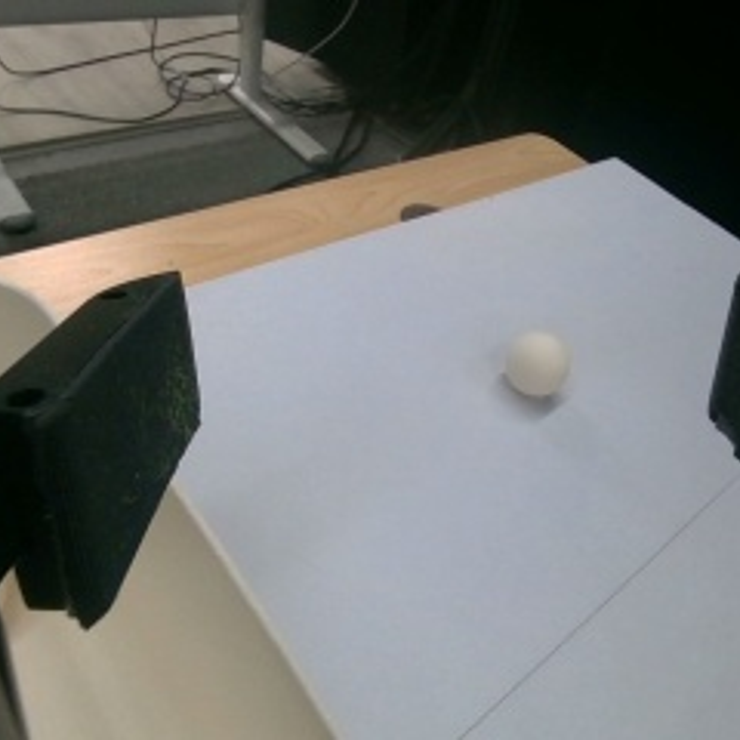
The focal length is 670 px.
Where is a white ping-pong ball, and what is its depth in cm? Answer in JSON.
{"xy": [538, 362], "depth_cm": 39.9}
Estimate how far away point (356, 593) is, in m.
0.306
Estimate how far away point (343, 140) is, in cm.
202.4
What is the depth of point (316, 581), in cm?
30.6
